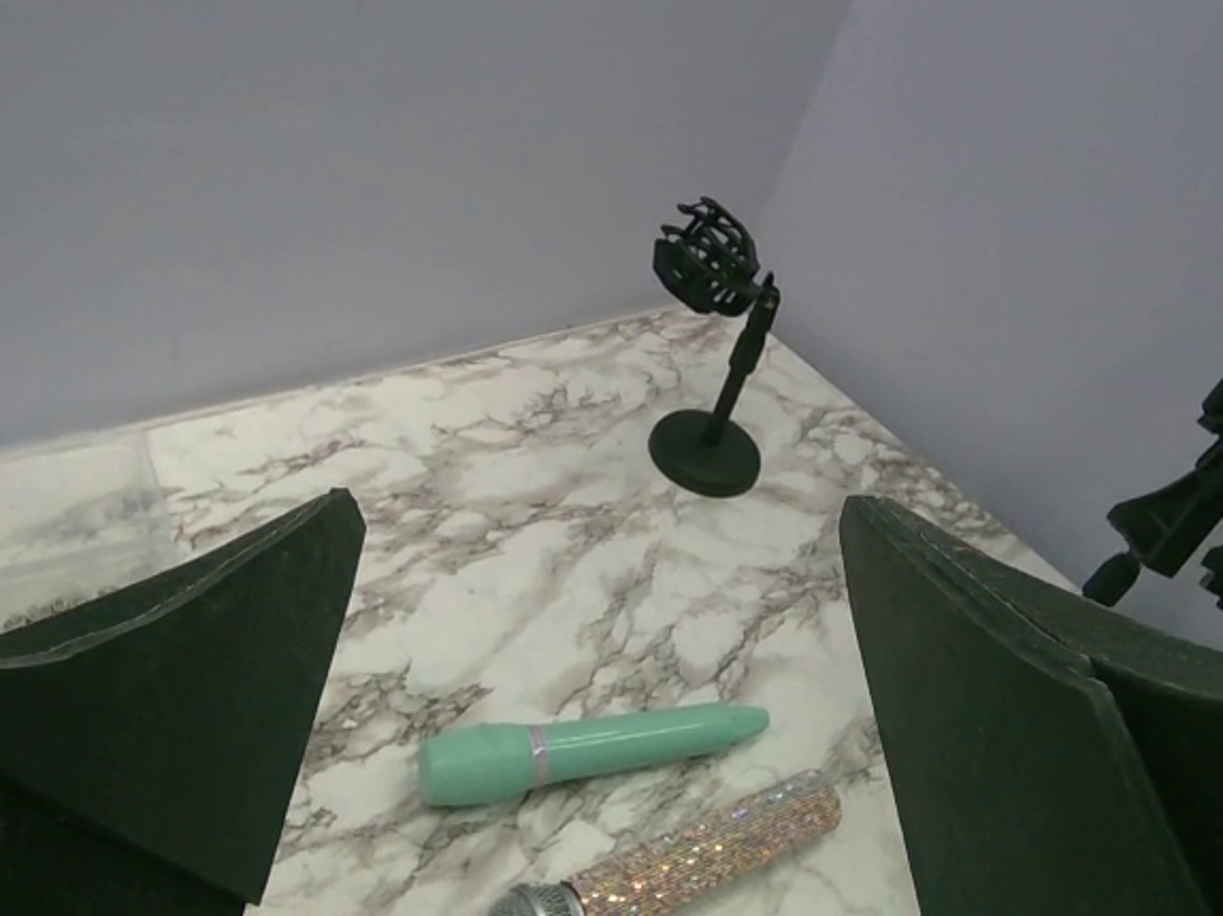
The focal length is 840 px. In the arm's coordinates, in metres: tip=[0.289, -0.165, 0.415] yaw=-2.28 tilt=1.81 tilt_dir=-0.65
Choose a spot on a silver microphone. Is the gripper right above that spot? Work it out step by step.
Silver microphone: at (661, 874)
Where the gripper would land: below the picture
Gap right in the picture ≈ 0.112 m
Gap up in the picture ≈ 0.111 m
Picture right, in the arm's axes = (cos(yaw), sin(yaw)) = (cos(-2.28), sin(-2.28)) = (-0.651, -0.759)
Picture up, in the arm's axes = (-sin(yaw), cos(yaw)) = (0.759, -0.651)
Move = gap right · picture right + gap up · picture up = 0.112 · (-0.651, -0.759) + 0.111 · (0.759, -0.651) = (0.011, -0.157) m
Goal = tip + move = (0.289, -0.165) + (0.011, -0.157) = (0.300, -0.322) m
Length of the move = √(0.011² + (-0.157)²) = 0.157 m
Lined up (within 0.02 m)? 0.157 ≥ 0.02, so no
